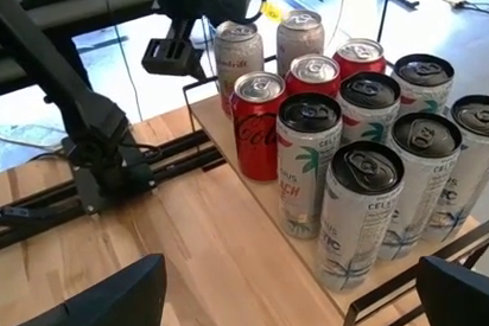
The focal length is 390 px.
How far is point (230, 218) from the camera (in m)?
0.638
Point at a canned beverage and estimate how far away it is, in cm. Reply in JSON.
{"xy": [309, 126], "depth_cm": 31.9}
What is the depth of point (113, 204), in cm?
65.9
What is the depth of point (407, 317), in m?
0.520
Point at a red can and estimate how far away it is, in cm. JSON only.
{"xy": [259, 96], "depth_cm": 40.0}
